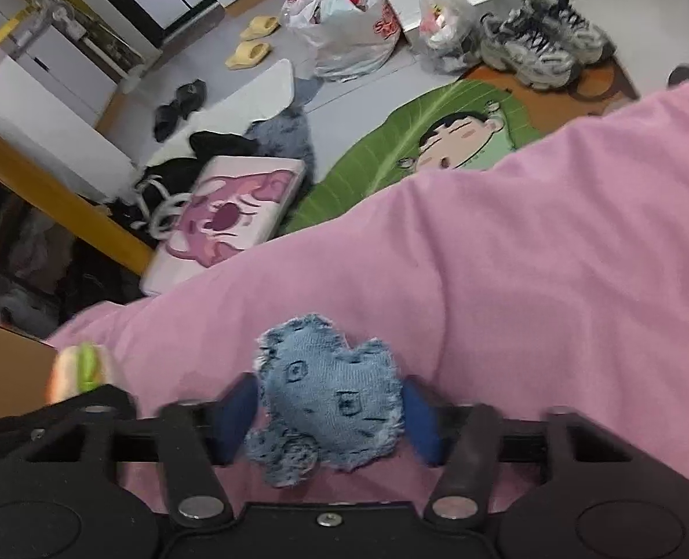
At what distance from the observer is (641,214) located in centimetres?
12.9

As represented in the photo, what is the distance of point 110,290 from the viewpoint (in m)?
0.98

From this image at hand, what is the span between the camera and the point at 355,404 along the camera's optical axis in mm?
148

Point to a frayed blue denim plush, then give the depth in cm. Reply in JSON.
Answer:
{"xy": [329, 394], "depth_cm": 15.1}

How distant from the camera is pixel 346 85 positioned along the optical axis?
3.572 ft

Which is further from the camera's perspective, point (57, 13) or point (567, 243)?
point (57, 13)

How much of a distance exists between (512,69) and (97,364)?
0.94 meters

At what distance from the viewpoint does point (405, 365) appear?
156 mm

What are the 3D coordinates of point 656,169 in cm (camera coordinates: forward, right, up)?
(13.1, 12.1, 4.2)

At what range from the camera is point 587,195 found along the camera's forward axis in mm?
143

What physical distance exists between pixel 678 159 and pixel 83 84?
2.72 meters

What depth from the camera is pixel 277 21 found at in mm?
1527

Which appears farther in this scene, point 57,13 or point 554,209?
point 57,13

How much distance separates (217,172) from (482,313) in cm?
95.6

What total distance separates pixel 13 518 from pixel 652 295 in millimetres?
170

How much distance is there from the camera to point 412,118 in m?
0.91

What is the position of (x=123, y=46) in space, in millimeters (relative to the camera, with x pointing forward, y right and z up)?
(2259, -1433, 1532)

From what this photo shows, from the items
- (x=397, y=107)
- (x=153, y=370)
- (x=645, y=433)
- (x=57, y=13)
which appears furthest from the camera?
(x=57, y=13)
